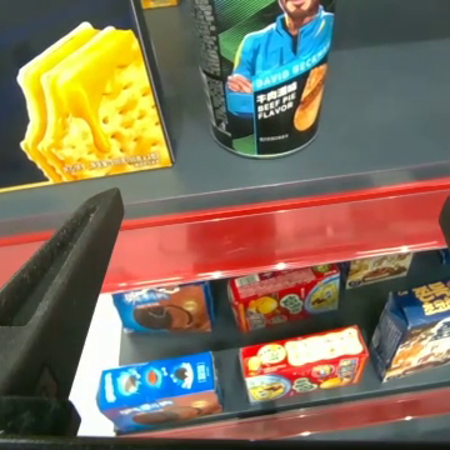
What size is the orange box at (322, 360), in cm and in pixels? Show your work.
Actual span ≈ 14.4 cm
Endpoints: (244, 376), (368, 352)
Span in the image = sqrt((368 - 244)^2 + (376 - 352)^2) = 126 px
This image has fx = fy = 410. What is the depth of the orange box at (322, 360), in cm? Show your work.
Depth = focal length * actual span / span in the image = 410 * 14.4 / 126 = 46.9 cm
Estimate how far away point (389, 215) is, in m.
0.22
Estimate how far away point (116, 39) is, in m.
0.17
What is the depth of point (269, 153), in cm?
22.5
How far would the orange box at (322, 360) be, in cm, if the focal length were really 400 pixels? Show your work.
Depth = focal length * actual span / span in the image = 400 * 14.4 / 126 = 45.7 cm
